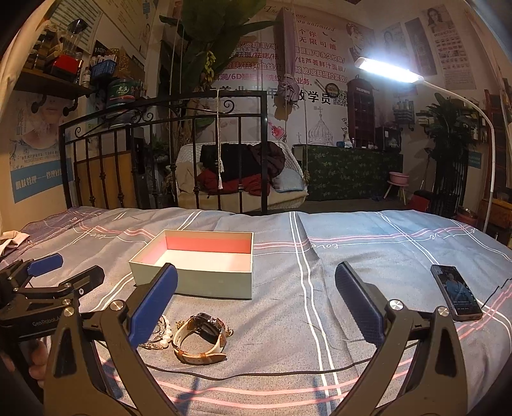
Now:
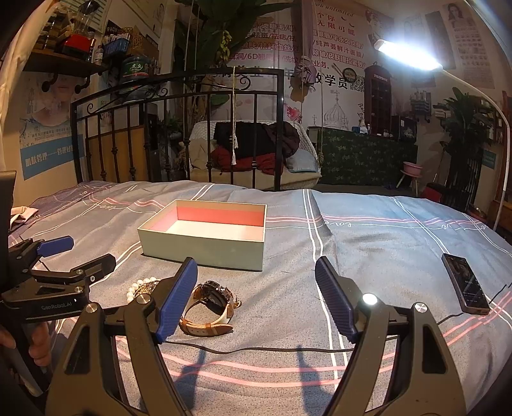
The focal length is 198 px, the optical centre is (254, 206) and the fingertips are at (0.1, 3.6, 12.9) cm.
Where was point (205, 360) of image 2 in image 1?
[203, 387]
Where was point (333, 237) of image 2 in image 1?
[320, 261]
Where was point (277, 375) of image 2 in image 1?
[270, 397]
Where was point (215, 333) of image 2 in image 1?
[210, 361]
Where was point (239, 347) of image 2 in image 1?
[233, 374]
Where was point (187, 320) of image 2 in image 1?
[182, 350]
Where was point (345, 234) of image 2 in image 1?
[331, 257]
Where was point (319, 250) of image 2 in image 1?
[306, 275]
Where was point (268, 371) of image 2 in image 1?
[262, 394]
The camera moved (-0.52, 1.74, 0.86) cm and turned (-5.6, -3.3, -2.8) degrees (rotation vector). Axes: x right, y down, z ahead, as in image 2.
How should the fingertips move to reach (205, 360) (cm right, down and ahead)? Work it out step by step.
Match in image 1: (203, 387)
Lens distortion: too large to triangulate
Depth by eye ≈ 12.4 cm
Right of the camera ≈ -4.1 cm
Down from the camera ≈ 12.9 cm
From the fingertips = (right, down, depth) - fingertips = (-4.1, 12.9, 12.4) - (0.1, 3.6, 12.9) = (-4.2, 9.3, -0.5) cm
Between the fingers? no
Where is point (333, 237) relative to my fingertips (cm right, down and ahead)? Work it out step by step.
Match in image 1: (320, 261)
Lens distortion: small
With the camera's turn undone = (320, 261) rotated by (5.6, 3.3, 2.8) degrees = (329, 245)
Shift in y = 245 - 237 = 8 px, too small to triangulate
Depth by eye ≈ 32.1 cm
Right of the camera ≈ 13.7 cm
Down from the camera ≈ 5.4 cm
From the fingertips = (right, down, depth) - fingertips = (13.7, 5.4, 32.1) - (0.1, 3.6, 12.9) = (13.6, 1.8, 19.2) cm
Between the fingers? no
